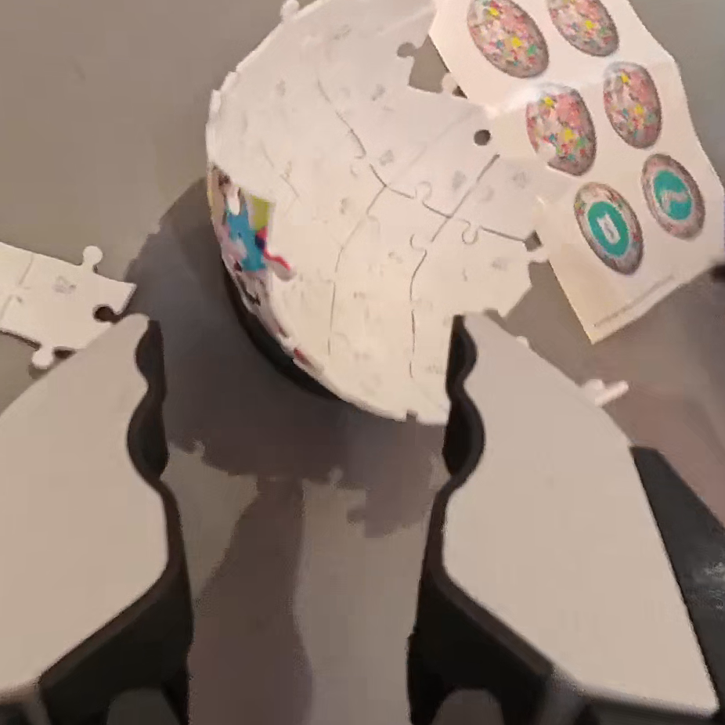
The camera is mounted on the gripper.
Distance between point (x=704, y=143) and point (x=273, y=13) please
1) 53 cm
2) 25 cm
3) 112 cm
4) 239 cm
2
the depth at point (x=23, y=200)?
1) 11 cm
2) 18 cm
2
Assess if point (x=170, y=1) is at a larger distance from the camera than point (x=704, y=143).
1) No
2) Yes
1
